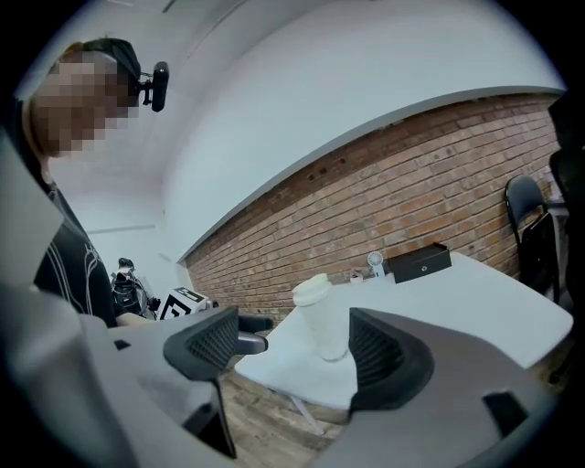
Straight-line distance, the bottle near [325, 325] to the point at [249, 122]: 1133 mm.
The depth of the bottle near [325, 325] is 245 mm.
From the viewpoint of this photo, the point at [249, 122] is 748 mm away.
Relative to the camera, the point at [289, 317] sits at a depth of 547 mm.
